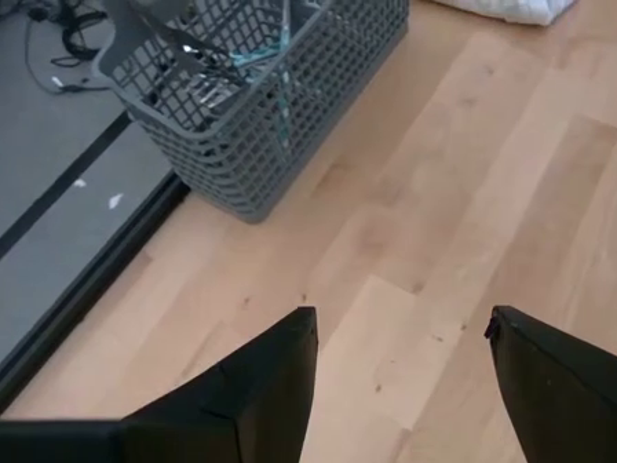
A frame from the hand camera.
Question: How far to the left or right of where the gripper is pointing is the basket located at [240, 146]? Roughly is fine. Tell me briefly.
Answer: About 4 inches to the left, I think.

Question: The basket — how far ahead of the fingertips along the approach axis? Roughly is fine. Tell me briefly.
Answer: Roughly 10 inches ahead of the tips.

